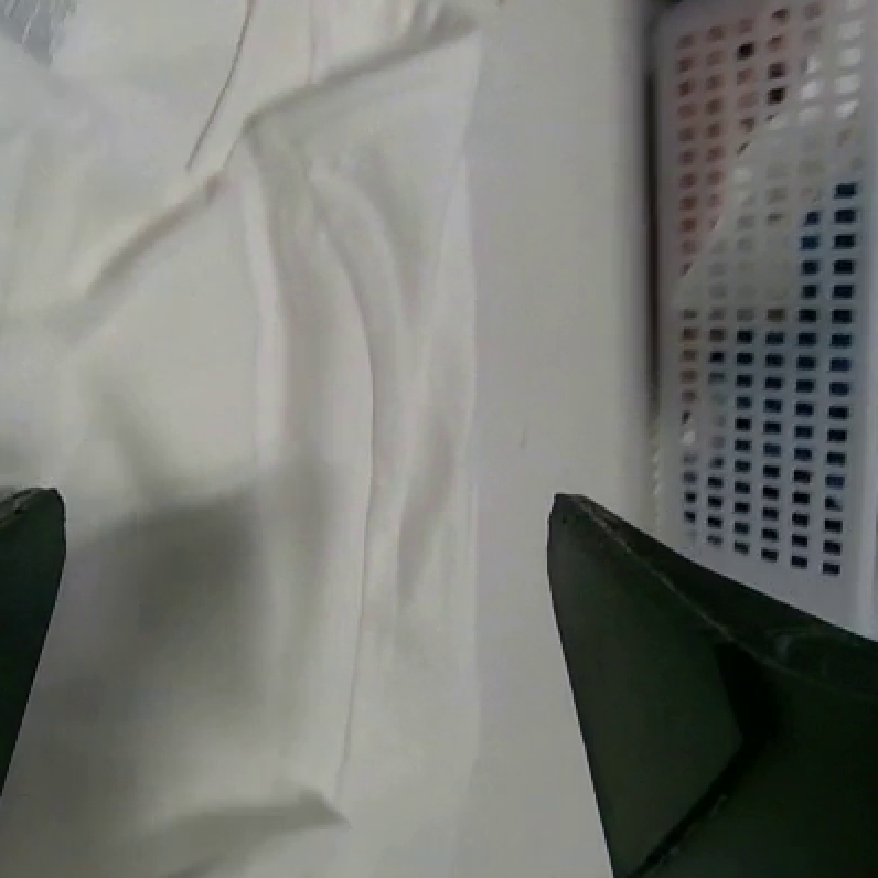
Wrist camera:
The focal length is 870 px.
1. Gripper pointing at the white cloth at column 151, row 279 with under 1 cm of offset from its axis? Reply YES or NO.
NO
2. Check whether the white perforated basket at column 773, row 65 lies right of the TCP. Reply YES or NO.
YES
3. How much further along its pointing direction must the tool tip go to reach the level of the white perforated basket?
26.3 cm
